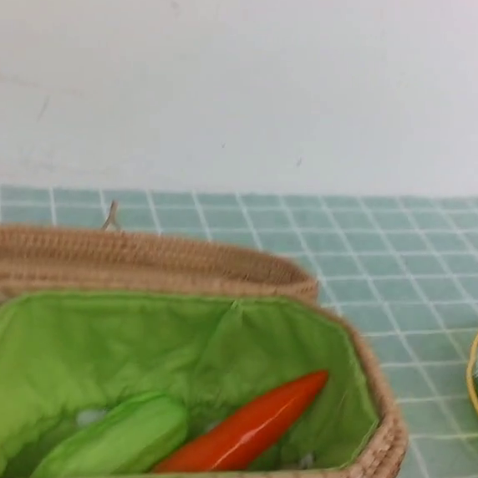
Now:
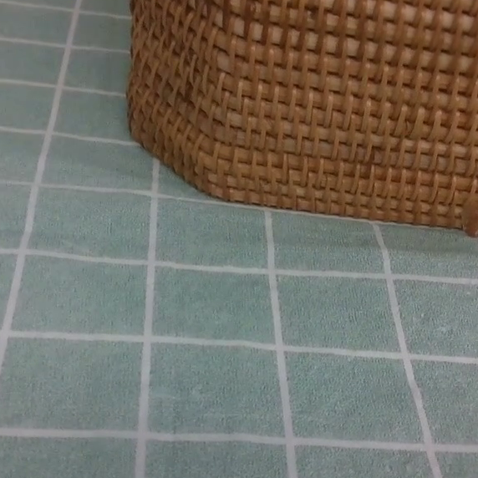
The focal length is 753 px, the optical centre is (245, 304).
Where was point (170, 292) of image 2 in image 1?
out of view
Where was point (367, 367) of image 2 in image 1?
out of view
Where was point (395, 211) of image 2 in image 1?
out of view
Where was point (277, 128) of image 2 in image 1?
out of view
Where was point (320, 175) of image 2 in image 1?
out of view
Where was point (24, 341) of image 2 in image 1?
out of view
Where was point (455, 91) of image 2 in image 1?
out of view
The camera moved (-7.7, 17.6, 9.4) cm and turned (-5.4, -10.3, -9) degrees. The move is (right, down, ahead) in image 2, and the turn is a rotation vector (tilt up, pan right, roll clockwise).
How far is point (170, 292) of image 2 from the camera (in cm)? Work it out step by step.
In image 1: out of view, so can't triangulate
Depth ≈ 29.1 cm
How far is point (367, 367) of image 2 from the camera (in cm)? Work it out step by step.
In image 1: out of view, so can't triangulate
Depth ≈ 28.1 cm
